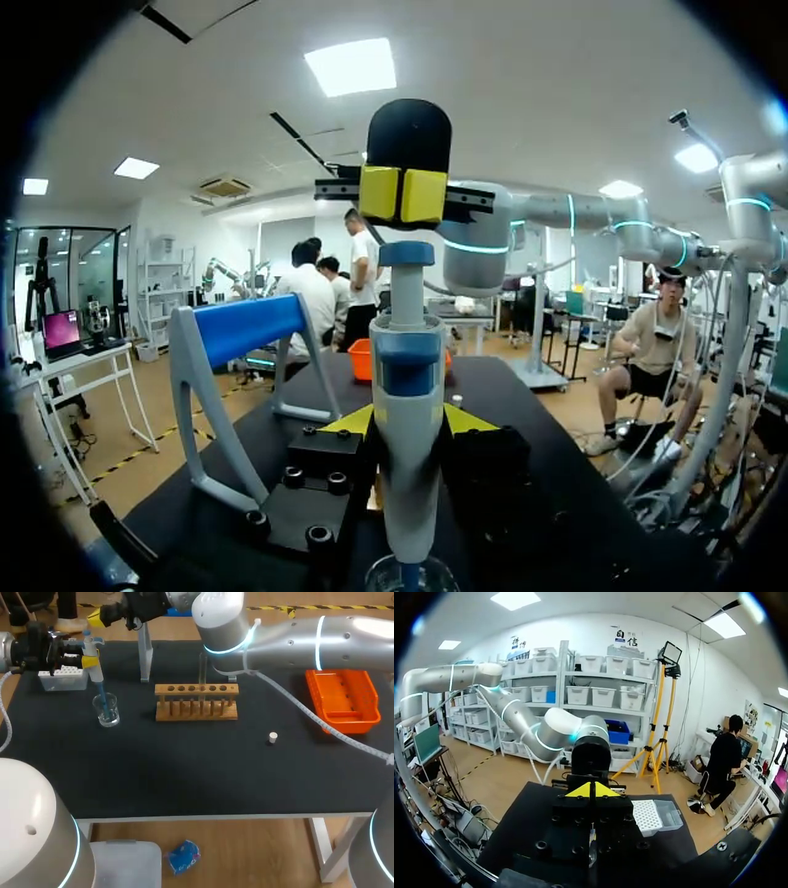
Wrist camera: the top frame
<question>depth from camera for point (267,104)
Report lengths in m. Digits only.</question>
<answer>1.50</answer>
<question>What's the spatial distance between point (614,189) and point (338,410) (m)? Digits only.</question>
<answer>4.81</answer>
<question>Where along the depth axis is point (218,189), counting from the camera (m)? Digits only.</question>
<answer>3.00</answer>
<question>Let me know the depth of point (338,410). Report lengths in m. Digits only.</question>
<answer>0.50</answer>
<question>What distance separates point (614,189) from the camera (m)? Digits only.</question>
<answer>2.95</answer>
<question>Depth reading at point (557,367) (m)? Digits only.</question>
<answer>2.82</answer>
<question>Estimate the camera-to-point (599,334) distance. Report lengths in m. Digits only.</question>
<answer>3.88</answer>
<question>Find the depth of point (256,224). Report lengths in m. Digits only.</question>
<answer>5.69</answer>
